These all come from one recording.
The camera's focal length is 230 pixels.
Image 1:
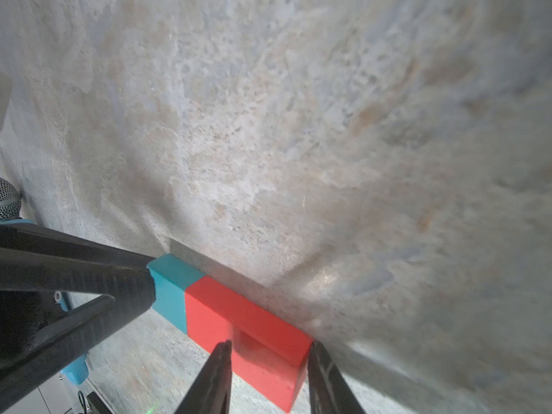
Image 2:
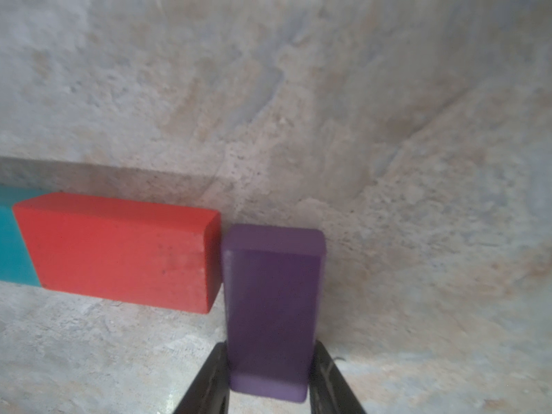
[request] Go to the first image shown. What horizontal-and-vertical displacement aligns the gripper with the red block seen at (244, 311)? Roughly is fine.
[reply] 12 millimeters left and 6 millimeters up, then it's aligned.
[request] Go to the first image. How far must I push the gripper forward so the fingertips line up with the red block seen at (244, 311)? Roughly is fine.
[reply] About 13 millimeters along the axis.
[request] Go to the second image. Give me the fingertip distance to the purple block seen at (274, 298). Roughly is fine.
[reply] My estimate: 36 millimeters.
